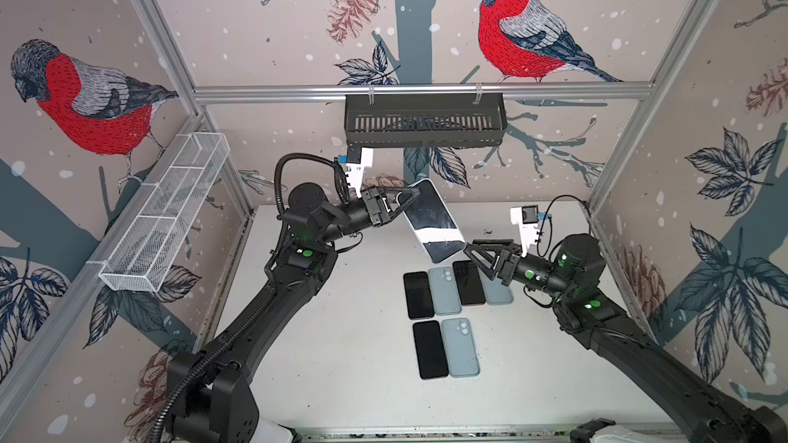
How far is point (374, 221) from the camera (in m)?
0.602
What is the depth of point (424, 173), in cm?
120.7
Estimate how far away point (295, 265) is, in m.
0.576
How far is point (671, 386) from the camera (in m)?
0.461
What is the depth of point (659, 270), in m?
0.957
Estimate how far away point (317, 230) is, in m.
0.584
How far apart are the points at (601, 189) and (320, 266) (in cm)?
104.1
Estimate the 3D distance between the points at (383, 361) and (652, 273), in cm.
76.1
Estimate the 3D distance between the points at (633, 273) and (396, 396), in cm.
78.3
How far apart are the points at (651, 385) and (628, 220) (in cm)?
71.6
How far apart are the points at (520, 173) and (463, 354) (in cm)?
63.7
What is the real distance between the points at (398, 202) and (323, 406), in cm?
51.4
